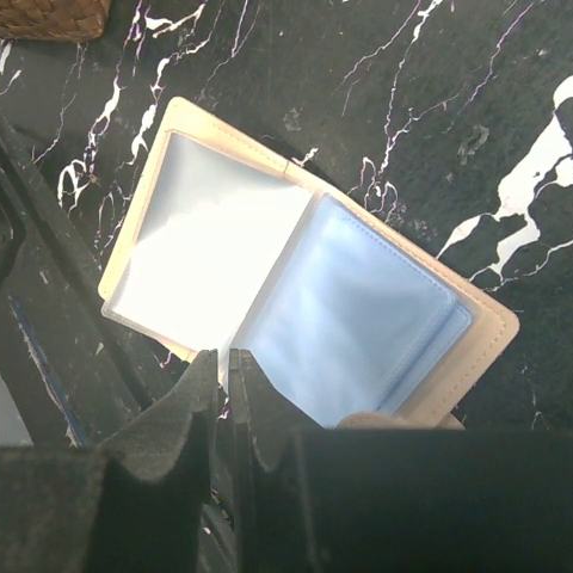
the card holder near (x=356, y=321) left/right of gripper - right
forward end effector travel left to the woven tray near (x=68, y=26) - 0.209 meters
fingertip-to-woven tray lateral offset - left 0.077 meters
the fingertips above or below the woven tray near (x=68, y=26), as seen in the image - below
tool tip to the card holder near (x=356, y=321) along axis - 0.028 meters
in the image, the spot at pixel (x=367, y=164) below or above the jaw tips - above
